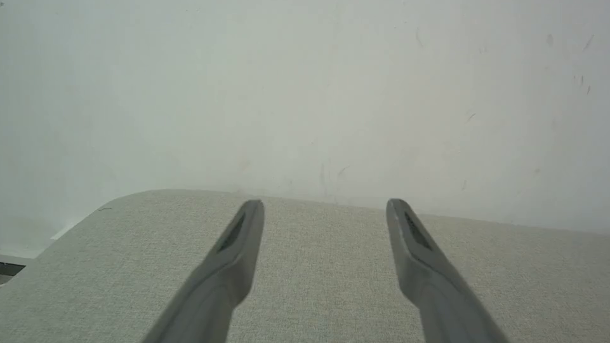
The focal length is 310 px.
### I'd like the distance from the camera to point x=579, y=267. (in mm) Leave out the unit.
328

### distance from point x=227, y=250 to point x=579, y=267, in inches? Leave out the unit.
16.7

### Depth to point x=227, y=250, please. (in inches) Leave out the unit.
3.4

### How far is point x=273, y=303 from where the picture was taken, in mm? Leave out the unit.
264

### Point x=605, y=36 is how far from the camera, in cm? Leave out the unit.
41.4

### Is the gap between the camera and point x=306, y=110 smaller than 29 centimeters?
nope

